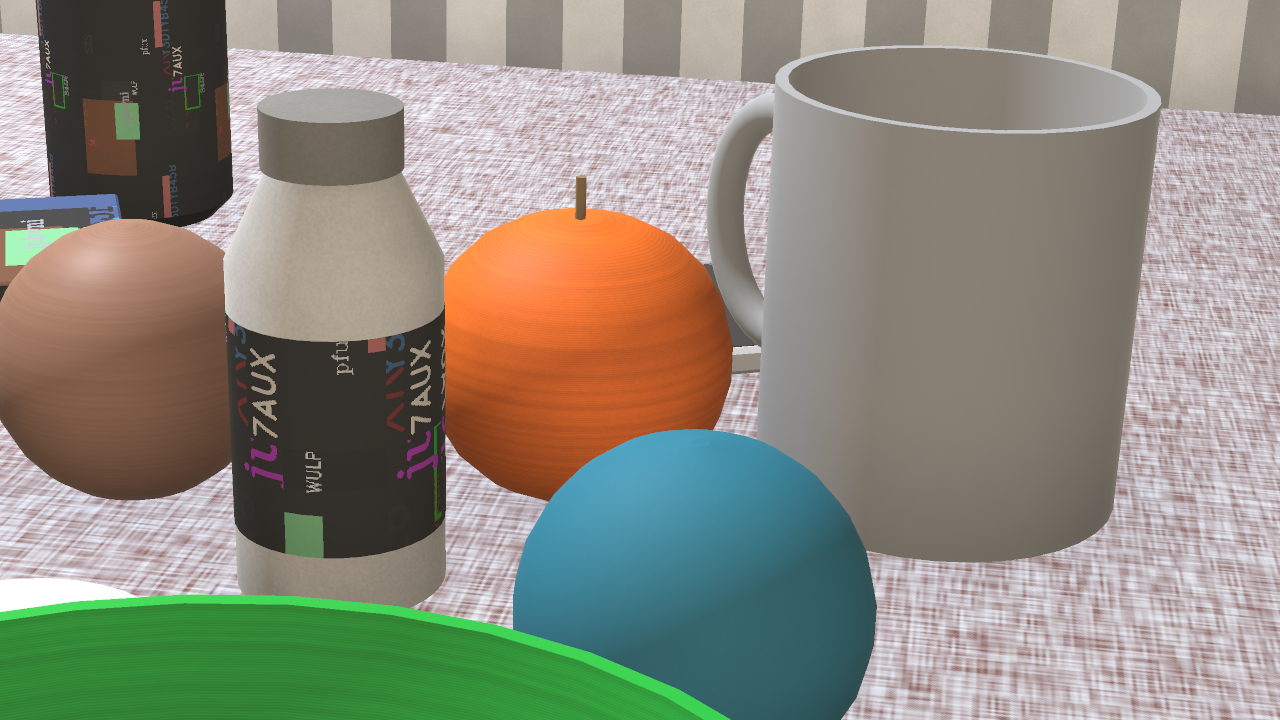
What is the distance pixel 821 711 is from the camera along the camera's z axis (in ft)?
1.188

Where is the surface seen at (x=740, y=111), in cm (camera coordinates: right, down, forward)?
(2.6, -6.4, 53.7)

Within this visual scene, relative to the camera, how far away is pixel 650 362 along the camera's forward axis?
47.0 centimetres

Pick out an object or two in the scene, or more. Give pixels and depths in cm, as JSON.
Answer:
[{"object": "mug", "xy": [945, 287], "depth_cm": 45.7}]

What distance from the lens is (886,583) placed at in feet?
1.539

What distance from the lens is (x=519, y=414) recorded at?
47.0cm

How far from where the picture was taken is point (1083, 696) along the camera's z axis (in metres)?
0.424

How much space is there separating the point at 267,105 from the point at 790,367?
139 millimetres

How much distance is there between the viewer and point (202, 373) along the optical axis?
469mm

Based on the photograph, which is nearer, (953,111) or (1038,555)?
(1038,555)

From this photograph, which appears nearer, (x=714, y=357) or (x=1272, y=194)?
(x=714, y=357)

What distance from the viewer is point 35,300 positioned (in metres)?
0.468

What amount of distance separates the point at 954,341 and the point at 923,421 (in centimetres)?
2.1

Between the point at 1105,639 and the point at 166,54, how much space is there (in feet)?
1.242

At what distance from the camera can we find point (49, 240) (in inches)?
23.59

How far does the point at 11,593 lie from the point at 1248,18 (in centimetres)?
64.5

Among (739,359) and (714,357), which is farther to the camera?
(739,359)

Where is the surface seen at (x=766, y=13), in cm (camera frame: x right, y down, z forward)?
(5.6, -15.4, 92.4)
